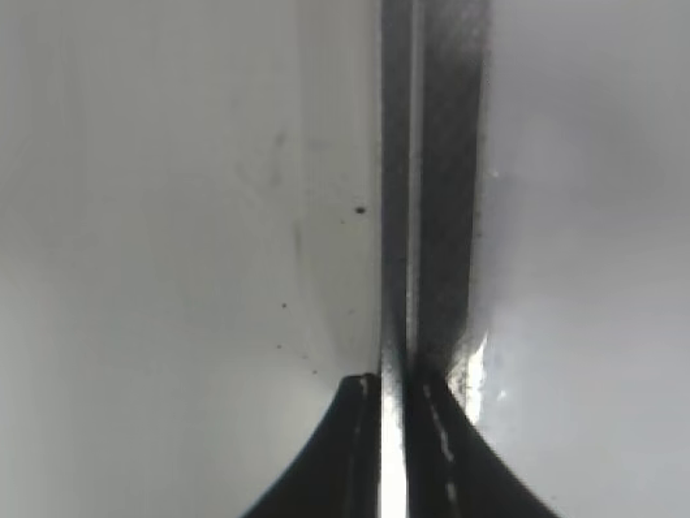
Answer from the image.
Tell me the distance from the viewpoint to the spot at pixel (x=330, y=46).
approx. 0.099 m

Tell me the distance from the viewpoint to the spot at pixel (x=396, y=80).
approx. 0.101 m

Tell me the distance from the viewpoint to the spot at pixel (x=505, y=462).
approx. 0.124 m

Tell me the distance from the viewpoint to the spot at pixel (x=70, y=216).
approx. 0.112 m

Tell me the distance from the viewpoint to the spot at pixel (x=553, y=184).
approx. 0.105 m

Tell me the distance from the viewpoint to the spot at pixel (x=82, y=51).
approx. 0.101 m

